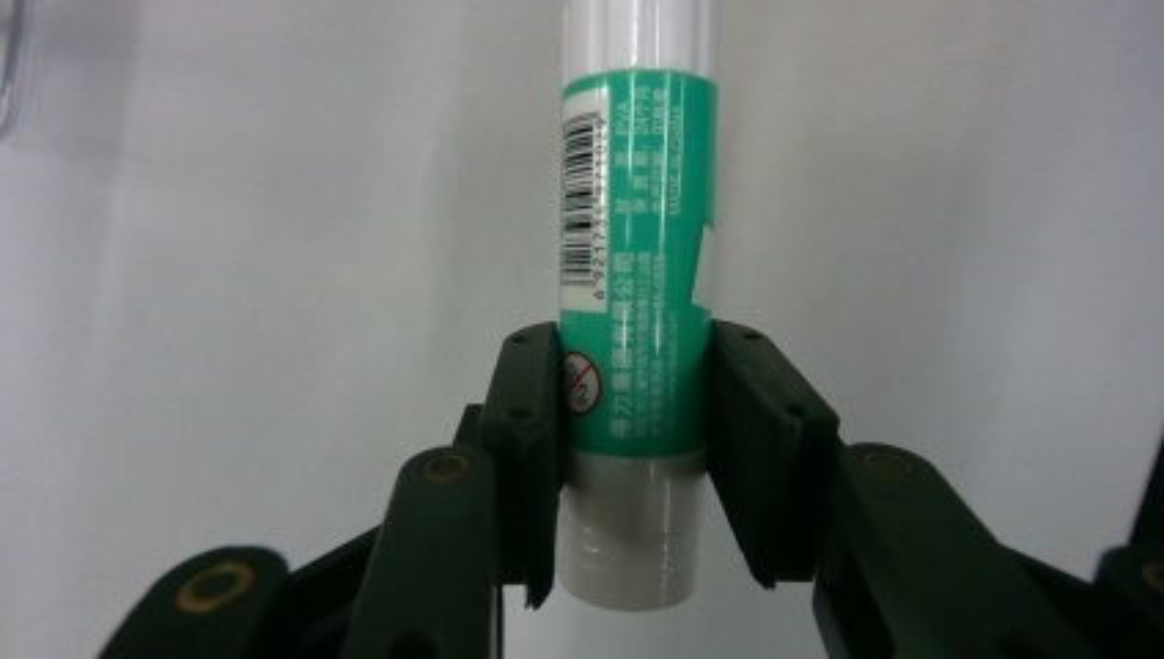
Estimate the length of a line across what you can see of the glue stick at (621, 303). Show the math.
Real span: about 2.0 cm
Edges: (562, 303), (707, 305)
Apparent span = sqrt((707 - 562)^2 + (305 - 303)^2) = 145 px
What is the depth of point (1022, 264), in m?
0.143
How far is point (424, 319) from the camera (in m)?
0.147
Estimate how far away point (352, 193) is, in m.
0.145
